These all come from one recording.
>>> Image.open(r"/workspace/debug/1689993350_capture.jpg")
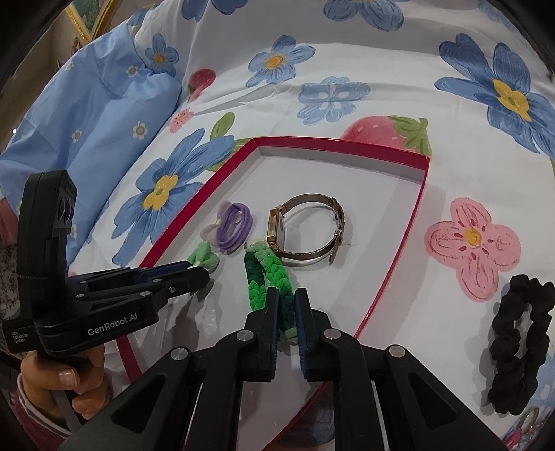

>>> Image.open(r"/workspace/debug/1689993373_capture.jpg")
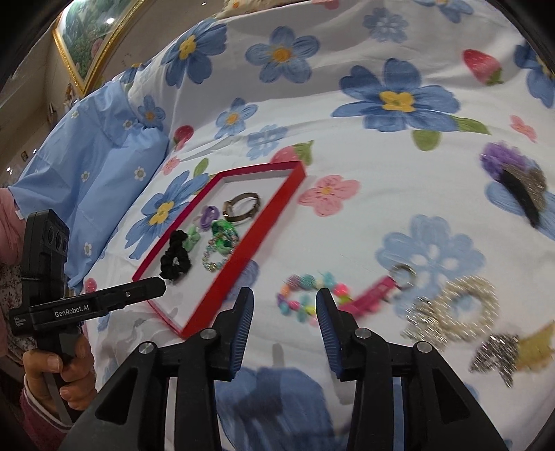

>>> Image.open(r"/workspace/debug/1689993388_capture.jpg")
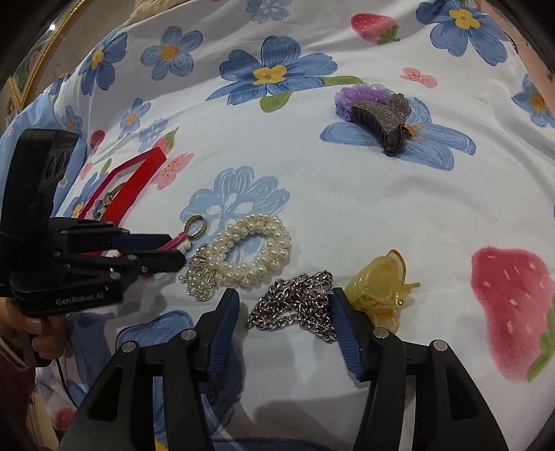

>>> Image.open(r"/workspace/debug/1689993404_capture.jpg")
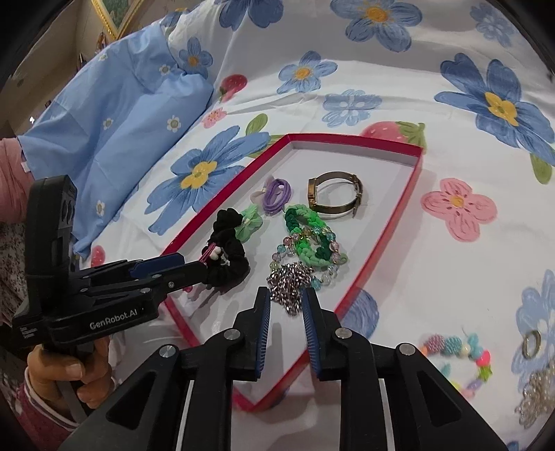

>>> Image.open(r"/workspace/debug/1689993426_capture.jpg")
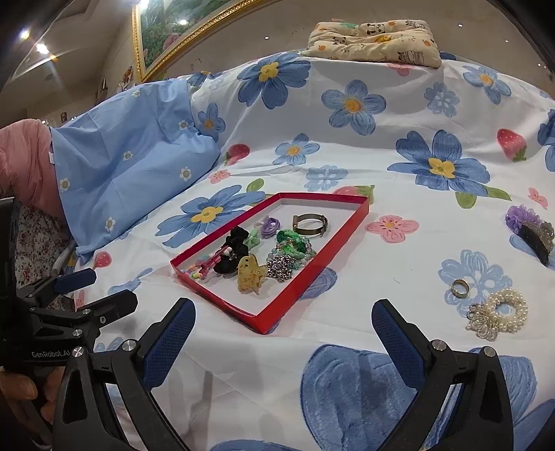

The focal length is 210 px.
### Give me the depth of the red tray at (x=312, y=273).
About 23.6 centimetres.

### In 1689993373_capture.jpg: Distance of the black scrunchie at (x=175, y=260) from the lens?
Around 30.1 centimetres.

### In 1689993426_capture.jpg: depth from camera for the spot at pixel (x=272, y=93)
It's roughly 56.8 centimetres from the lens.

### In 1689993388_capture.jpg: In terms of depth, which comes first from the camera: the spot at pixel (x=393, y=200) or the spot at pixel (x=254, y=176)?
The spot at pixel (x=393, y=200), by the look of it.

